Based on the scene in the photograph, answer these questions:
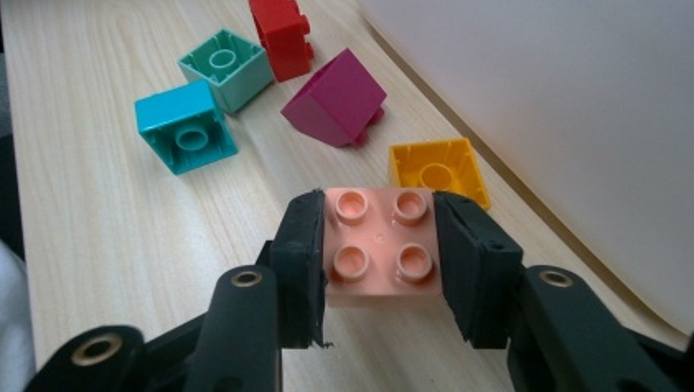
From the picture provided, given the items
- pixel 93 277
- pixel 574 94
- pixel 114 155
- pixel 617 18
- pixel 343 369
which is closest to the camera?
pixel 617 18

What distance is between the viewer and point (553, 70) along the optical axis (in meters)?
0.103

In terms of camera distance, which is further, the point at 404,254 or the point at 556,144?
the point at 556,144

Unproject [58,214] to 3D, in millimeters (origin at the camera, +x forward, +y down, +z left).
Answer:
(159, 9, 129)

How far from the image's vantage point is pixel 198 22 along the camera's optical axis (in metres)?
0.226

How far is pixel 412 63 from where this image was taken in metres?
0.175

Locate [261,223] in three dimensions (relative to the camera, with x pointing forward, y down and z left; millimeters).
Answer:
(152, 12, 36)

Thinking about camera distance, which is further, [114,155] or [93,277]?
[114,155]

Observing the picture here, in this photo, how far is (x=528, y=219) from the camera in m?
0.147

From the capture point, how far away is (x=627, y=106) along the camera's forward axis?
89mm

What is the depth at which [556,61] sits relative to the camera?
10.1 cm

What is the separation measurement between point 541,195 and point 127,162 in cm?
18.5

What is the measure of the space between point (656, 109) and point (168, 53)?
0.754 ft

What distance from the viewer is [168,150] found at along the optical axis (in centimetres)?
16.0

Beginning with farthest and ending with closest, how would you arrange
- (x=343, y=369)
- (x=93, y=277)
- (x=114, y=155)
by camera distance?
(x=114, y=155), (x=93, y=277), (x=343, y=369)

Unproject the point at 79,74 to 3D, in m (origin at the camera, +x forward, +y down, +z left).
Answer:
(0.207, -0.071, 0.155)

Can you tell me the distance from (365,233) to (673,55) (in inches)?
3.10

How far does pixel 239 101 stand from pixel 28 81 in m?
0.135

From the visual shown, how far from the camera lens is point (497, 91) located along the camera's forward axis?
129 mm

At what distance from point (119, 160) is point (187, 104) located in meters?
0.056

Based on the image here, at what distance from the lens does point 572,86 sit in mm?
100

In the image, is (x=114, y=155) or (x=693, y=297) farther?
(x=114, y=155)

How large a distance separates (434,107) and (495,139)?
4.4 cm
